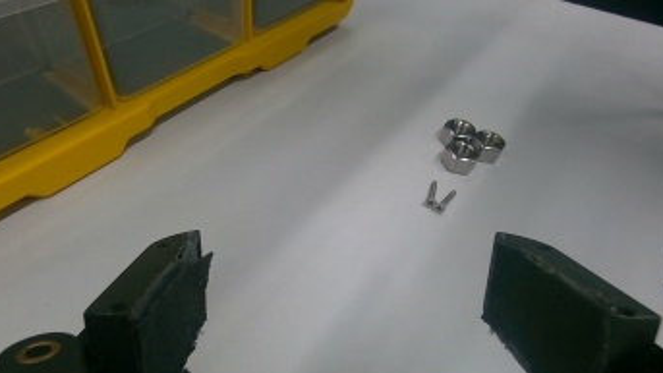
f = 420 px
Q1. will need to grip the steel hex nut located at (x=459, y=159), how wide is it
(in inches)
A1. About 0.8 in.

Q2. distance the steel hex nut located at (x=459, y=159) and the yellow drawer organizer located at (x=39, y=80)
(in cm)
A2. About 24.4 cm.

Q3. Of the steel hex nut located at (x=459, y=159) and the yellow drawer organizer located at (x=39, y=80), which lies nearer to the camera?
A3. The yellow drawer organizer.

